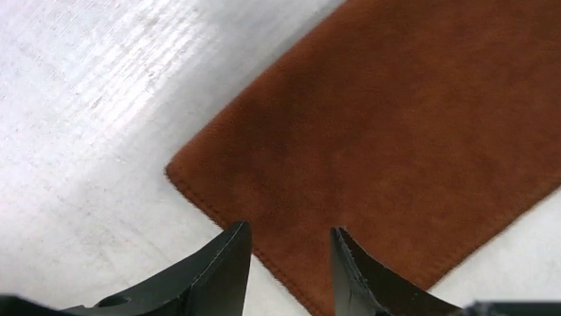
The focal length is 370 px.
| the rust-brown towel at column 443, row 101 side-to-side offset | 6.9 centimeters right |
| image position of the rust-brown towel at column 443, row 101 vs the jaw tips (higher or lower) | higher |
